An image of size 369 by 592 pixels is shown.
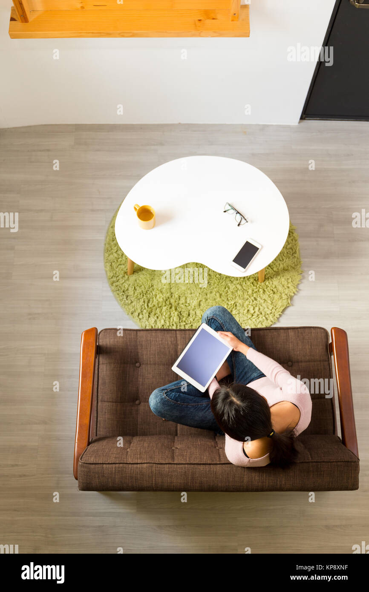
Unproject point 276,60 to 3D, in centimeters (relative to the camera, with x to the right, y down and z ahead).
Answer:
(54, -138, 257)

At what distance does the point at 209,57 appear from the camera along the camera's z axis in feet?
8.32

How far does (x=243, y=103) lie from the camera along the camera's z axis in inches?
112

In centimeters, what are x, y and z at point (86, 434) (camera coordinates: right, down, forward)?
(-41, 57, 182)

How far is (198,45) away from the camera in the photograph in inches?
97.1

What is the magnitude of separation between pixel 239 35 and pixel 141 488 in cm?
217

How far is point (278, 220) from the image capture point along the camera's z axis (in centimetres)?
227

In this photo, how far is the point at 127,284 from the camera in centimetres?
263

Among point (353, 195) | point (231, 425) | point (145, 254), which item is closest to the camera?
point (231, 425)

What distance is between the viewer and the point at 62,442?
240 centimetres

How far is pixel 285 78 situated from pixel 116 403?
215 cm

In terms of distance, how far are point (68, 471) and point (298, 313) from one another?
156cm

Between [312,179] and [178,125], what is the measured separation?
3.16 feet

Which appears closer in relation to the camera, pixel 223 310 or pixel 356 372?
pixel 223 310

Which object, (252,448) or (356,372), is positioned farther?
(356,372)

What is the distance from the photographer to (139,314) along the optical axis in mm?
2568

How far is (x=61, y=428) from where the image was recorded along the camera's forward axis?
242 centimetres

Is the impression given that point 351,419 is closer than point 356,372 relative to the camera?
Yes

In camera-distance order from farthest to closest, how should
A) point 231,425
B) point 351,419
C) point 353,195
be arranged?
point 353,195 > point 351,419 > point 231,425

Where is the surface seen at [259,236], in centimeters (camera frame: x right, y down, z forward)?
(38, -31, 225)

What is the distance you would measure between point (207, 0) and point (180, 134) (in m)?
0.83

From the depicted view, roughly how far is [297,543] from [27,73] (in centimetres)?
305

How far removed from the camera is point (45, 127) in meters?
2.97
